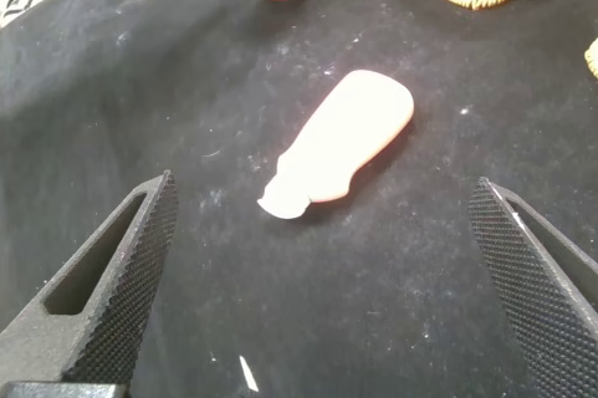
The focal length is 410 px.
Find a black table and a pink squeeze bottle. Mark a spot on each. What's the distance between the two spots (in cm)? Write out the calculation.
Black table: pixel (148, 118), depth: about 38.2 cm
Pink squeeze bottle: pixel (346, 137), depth: about 26.0 cm
Offset in the image plane: about 17.5 cm
Depth offset = 38.2 - 26.0 = 12.2 cm
Distance = sqrt(offset in the image plane^2 + depth offset^2) = sqrt(17.5^2 + 12.2^2) = 21.3 cm
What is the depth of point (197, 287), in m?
0.27
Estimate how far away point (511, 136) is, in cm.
24.4
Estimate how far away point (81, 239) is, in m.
0.33
